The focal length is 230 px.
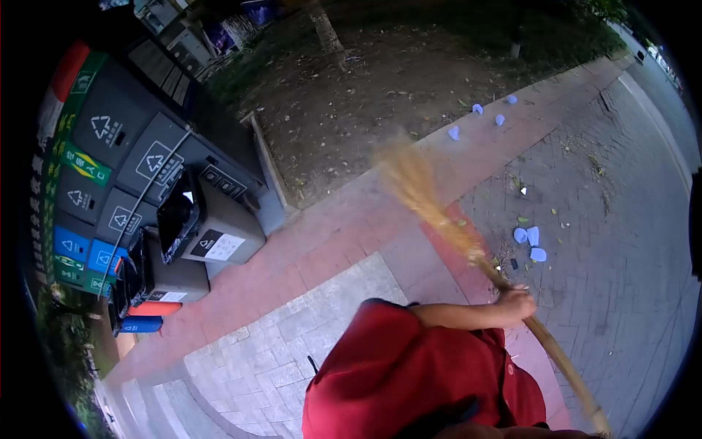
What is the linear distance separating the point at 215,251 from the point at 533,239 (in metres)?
2.122

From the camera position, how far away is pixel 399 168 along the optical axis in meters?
1.162

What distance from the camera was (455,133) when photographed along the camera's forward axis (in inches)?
60.86

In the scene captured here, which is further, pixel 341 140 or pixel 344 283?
pixel 341 140

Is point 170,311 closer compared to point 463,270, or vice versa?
point 463,270

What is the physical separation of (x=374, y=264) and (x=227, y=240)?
3.199 feet

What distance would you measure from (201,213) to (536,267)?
79.94 inches

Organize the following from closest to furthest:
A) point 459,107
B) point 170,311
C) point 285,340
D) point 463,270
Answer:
1. point 463,270
2. point 285,340
3. point 459,107
4. point 170,311

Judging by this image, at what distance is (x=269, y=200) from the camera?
5.659 feet

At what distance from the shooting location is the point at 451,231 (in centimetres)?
71.7

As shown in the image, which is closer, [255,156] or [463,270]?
[463,270]

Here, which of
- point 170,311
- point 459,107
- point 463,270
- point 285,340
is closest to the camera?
point 463,270

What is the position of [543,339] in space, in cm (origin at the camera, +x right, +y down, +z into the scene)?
(36.8, 23.7, 30.3)

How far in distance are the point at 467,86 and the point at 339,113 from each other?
124.5 cm

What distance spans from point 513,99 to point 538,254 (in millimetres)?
1500

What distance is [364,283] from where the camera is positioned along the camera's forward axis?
1.390 m

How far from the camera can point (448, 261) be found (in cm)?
125.3

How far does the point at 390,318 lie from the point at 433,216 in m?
0.573

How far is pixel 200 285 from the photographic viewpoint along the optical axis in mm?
1590

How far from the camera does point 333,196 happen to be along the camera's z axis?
166.2 cm

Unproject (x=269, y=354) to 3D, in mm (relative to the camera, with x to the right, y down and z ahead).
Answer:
(-726, 1015, 1423)

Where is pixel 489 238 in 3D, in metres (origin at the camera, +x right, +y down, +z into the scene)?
(0.791, 0.093, 1.249)

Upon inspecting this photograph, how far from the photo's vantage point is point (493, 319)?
0.366m
